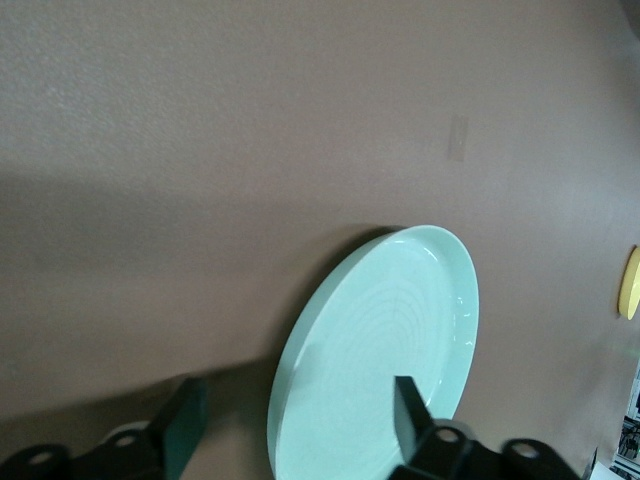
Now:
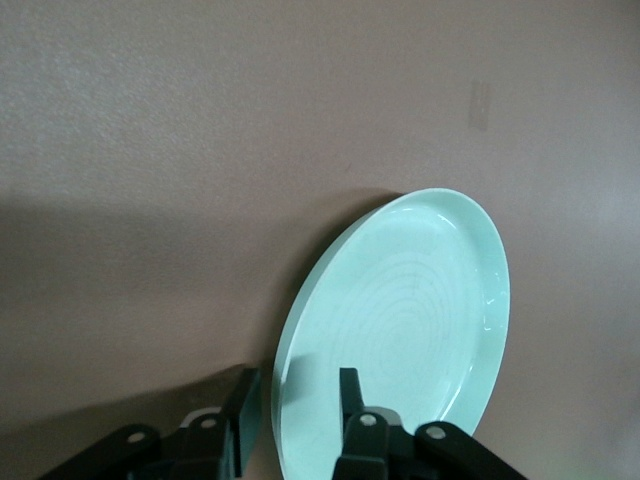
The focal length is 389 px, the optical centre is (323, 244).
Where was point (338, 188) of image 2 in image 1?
[330, 227]
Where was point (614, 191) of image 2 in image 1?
[570, 204]
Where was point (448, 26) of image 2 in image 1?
[433, 67]
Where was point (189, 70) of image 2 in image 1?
[198, 130]
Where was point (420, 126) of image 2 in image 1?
[405, 162]
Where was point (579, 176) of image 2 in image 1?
[541, 194]
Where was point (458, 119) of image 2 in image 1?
[438, 153]
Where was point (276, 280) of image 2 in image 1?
[273, 318]
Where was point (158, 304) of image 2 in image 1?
[166, 352]
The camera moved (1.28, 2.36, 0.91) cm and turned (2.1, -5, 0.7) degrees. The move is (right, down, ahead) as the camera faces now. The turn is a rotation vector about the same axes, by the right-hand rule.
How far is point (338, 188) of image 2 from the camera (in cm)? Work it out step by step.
In image 1: (330, 227)
Lens distortion: small
With the camera's turn undone = (330, 227) rotated by (-2.1, 5, -0.7) degrees = (364, 241)
Shift in y = 241 - 188 = 53 px
Pixels from centre = 241 - 244 = -3 px
Depth = (focal length · move down - pixels from centre · move ahead) / shift = (389 · 2.36 - (-3) · 0.91) / 53 = (918.04 - (-2.73)) / 53 = 920.77 / 53 = 17.4 cm
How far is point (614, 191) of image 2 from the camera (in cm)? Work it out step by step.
In image 1: (570, 204)
Lens distortion: small
With the camera's turn undone = (570, 204) rotated by (-2.1, 5, -0.7) degrees = (619, 213)
Shift in y = 213 - 191 = 22 px
Pixels from centre = 213 - 244 = -31 px
Depth = (focal length · move down - pixels from centre · move ahead) / shift = (389 · 2.36 - (-31) · 0.91) / 22 = (918.04 - (-28.21)) / 22 = 946.25 / 22 = 43.0 cm
